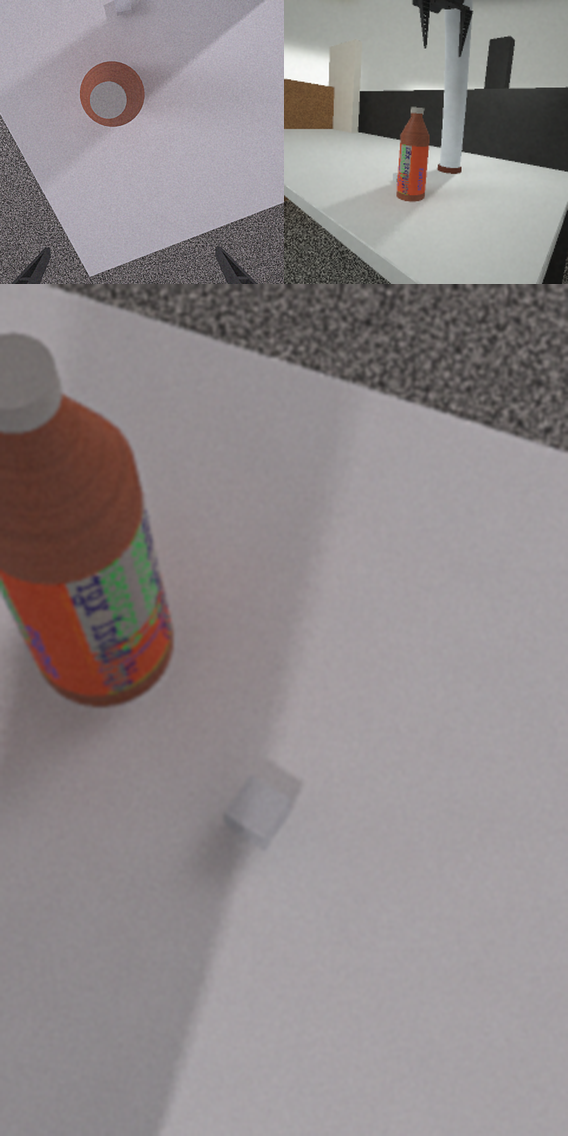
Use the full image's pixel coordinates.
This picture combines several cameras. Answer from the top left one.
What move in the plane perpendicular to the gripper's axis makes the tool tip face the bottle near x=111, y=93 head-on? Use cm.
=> 1.6 cm to the left and 7.0 cm up to line up with the bottle near x=111, y=93.
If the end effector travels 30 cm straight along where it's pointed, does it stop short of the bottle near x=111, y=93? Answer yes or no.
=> No.
